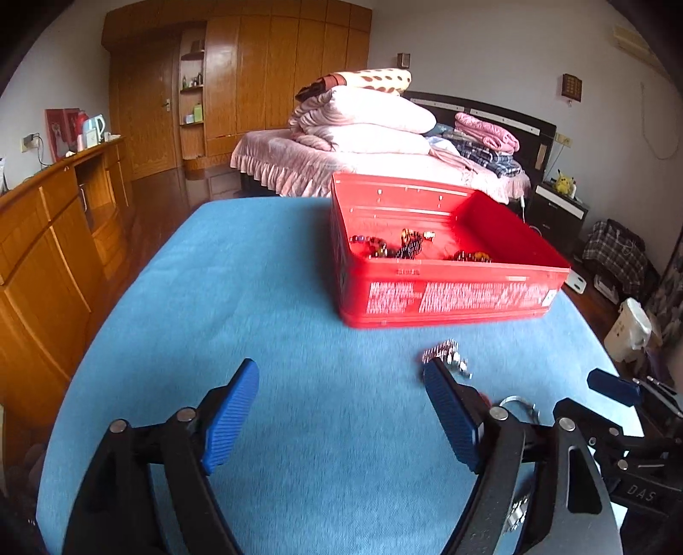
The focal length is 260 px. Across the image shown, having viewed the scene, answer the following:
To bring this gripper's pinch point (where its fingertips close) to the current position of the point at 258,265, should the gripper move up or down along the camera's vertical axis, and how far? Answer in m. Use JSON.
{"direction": "up", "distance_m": 0.062}

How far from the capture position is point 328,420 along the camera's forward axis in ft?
0.504

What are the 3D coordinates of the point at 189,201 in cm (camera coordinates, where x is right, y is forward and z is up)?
(-131.1, 190.0, 77.4)

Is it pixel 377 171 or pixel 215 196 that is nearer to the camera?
pixel 377 171

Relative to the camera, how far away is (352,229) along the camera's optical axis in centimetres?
35.3

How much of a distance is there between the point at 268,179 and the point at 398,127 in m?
0.807

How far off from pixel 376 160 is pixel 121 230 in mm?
1490

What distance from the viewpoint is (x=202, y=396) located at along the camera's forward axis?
0.510 ft

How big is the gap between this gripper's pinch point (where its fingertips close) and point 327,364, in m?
0.061

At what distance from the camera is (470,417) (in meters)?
0.070

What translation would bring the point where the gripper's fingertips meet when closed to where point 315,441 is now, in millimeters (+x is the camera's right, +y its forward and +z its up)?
(-16, 11, -57)

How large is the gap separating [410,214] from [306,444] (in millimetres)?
357

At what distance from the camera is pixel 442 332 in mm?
218

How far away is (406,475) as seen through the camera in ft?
0.411

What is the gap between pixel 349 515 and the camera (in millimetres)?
106

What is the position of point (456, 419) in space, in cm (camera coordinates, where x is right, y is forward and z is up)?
(4.0, 7.7, -4.4)

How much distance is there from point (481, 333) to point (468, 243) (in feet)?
0.616

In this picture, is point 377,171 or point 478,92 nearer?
point 377,171

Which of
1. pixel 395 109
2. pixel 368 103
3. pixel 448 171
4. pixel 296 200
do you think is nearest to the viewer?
pixel 296 200

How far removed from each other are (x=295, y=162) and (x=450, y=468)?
51.34 inches

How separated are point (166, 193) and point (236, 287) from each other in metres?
2.667

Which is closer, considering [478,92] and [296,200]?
[296,200]

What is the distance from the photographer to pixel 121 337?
178 millimetres

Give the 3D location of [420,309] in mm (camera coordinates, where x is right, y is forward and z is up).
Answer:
(64, 207, -15)

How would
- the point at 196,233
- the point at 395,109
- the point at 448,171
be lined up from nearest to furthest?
the point at 196,233, the point at 395,109, the point at 448,171

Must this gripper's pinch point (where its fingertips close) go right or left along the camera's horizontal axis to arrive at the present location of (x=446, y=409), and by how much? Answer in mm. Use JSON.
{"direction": "right", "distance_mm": 40}

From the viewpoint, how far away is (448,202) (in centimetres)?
38.4
